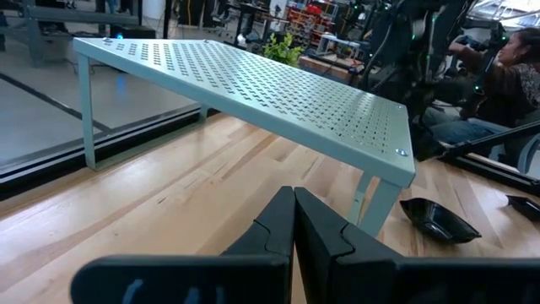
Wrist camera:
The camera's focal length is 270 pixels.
Input: Tell me the distance from the camera to the spot at (275,17). [metres] Leave out the unit.
Output: 4.035
Input: For this image, determine the depth of the spot at (319,88). [metres] Leave out the unit.
Output: 0.323
Input: Please tell me the depth of the spot at (311,125) as seen from the camera. [metres] Leave out the unit.
Output: 0.201
Input: In this image, is the spot at (52,107) over 4.3 m away from the camera? True or false?
Output: false
Input: What's the depth to the spot at (363,249)? [metres] Leave out the unit.
Output: 0.060
Input: Depth estimate for the spot at (477,192), please. [metres] Leave out the unit.
Output: 0.570
Input: Find the distance between the spot at (255,192) and the camera. [metres] Leave out the unit.
Output: 0.370
Input: Give the 3D distance separating the spot at (275,17) and the spot at (363,249). [metres] Leave out the unit.
Output: 4.472
